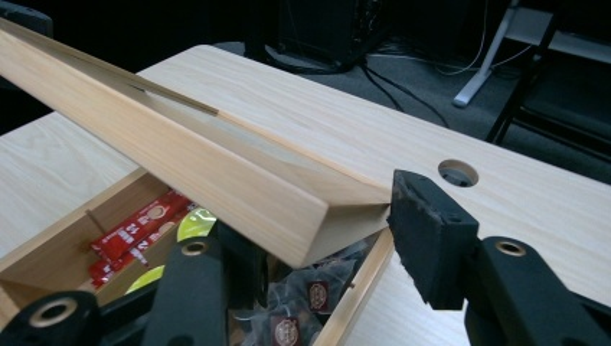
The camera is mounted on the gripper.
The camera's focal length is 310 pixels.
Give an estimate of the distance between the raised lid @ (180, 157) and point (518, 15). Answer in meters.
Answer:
about 2.02 metres
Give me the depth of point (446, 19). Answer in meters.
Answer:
about 1.61 metres
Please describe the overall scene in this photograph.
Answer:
An open wooden box holding red packets, yellow-green round items and clear-wrapped items with dark labels rests on a pale wood-grain table, with its lid tilted above it beside dark gripper jaws. The table has a round hole in its surface. Behind it are cables on a grey floor and dark furniture or equipment.
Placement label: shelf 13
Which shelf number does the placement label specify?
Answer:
Shelf 13
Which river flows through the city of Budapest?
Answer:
The Danube
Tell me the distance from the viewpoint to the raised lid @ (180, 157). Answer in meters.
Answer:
about 0.07 metres
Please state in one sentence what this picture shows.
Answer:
A dark gripper is at a light wooden lid tilted above an open wooden box of packaged items on a pale table.
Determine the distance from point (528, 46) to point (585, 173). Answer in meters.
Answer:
about 0.80 metres
